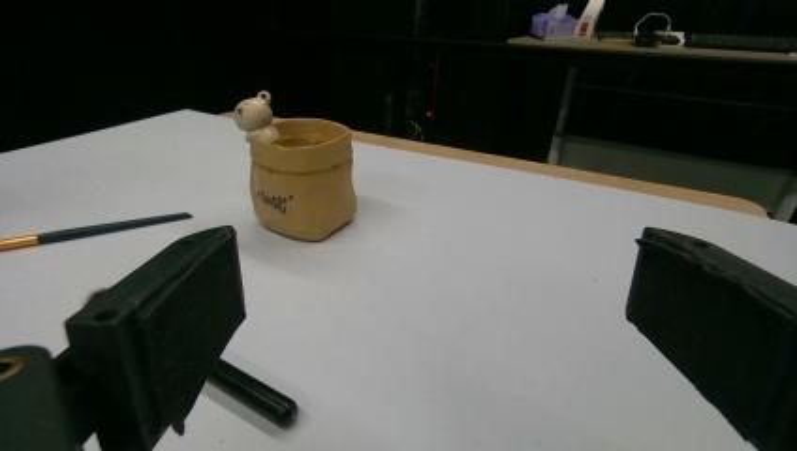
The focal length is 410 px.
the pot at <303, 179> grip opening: 0.077 meters
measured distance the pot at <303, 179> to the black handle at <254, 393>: 0.152 meters
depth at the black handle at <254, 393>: 0.181 meters
